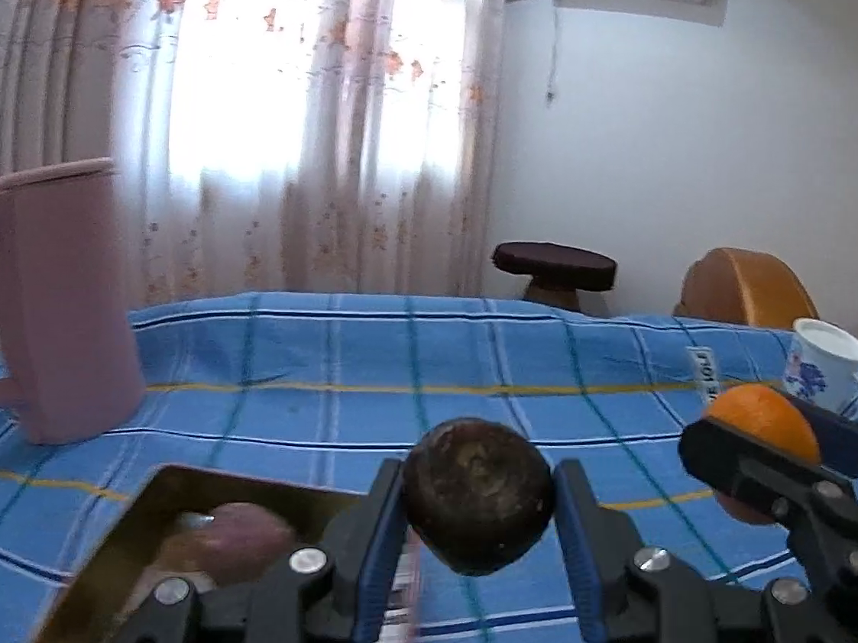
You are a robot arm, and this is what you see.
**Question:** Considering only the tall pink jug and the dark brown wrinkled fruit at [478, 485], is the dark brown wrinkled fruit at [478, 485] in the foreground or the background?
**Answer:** the foreground

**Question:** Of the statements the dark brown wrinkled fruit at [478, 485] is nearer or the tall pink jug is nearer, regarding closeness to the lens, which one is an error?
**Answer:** the tall pink jug is nearer

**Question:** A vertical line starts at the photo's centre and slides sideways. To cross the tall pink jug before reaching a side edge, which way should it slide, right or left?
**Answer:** left

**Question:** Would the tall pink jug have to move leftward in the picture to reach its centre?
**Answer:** no

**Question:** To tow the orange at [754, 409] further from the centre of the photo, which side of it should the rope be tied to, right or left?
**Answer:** right

